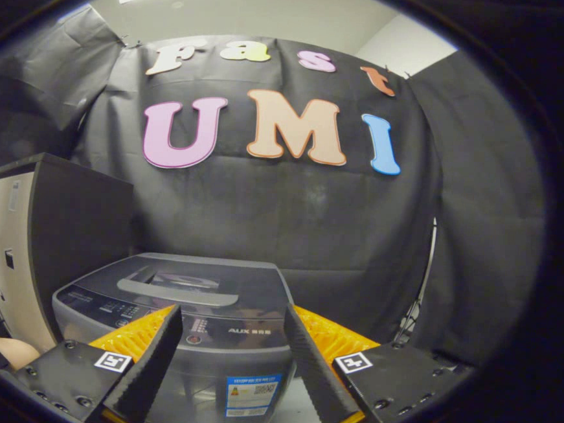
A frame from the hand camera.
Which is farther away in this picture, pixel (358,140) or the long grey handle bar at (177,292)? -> Looks like pixel (358,140).
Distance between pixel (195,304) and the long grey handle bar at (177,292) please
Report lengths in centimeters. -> It comes to 4.7 centimeters.
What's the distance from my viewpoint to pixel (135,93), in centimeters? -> Somewhere near 57.9 centimeters.
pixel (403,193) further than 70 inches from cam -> No.
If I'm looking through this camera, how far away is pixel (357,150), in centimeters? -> I'd estimate 71.7 centimeters.
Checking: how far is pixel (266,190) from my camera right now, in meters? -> It's roughly 0.635 meters from the lens.
